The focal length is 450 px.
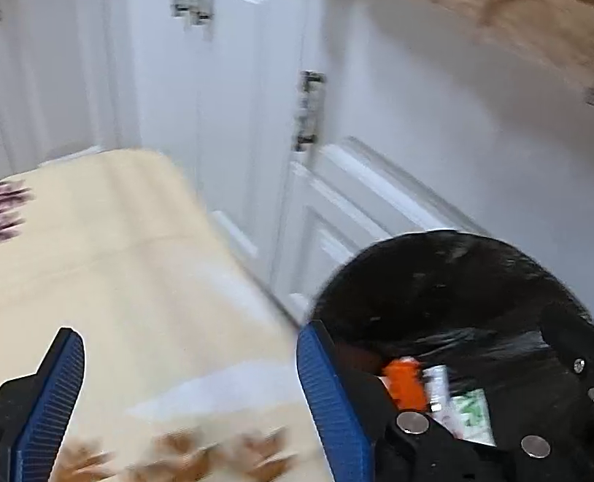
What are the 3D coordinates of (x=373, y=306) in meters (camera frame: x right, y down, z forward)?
(0.068, 0.056, 0.383)

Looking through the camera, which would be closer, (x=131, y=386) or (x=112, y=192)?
(x=131, y=386)

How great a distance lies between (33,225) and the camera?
220mm

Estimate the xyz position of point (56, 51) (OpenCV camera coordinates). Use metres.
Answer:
(-0.520, -0.432, 0.830)

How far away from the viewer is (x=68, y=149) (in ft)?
3.335

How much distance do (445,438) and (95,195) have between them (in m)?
0.233

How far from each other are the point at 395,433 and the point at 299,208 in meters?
0.633

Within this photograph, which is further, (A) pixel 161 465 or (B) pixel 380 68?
(B) pixel 380 68

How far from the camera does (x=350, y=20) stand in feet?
1.571

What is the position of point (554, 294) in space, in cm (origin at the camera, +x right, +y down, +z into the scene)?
(23.6, 4.8, 35.3)

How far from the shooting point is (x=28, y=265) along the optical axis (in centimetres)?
20.0

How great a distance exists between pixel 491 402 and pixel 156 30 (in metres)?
0.881

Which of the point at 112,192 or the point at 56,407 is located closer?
the point at 56,407

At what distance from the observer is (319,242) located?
0.696 metres

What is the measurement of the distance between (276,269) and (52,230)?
62.4cm

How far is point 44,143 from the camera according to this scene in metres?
0.955

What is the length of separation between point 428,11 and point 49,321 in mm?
427

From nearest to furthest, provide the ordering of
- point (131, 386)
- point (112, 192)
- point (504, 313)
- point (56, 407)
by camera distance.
point (56, 407) → point (131, 386) → point (112, 192) → point (504, 313)

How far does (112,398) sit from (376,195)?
1.503 feet

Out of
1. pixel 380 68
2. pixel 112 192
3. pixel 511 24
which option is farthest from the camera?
pixel 380 68

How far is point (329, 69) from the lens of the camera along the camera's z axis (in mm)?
538

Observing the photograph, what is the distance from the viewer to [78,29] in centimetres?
83.4

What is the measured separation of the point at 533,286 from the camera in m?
0.366
